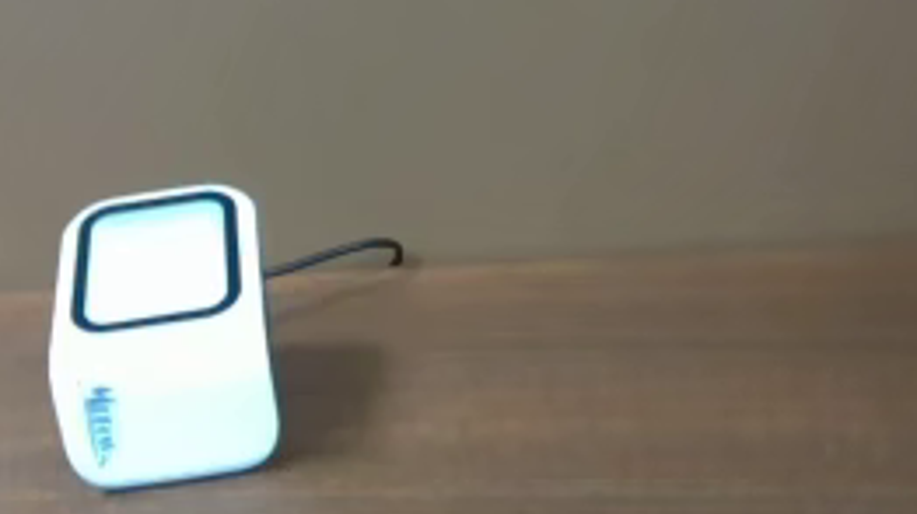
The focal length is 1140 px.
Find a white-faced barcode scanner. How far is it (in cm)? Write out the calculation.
Position in the image: (162, 382)
Opposite edges: (50, 349), (262, 326)
Apparent size = √((262 - 50)² + (349 - 326)²) = 213 px
Actual size ≈ 8.7 cm
Distance = focal length × actual size / apparent size = 1140 × 8.7 / 213 = 46.6 cm
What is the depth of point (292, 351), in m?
0.56
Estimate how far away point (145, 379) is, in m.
0.45
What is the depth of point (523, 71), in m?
0.57
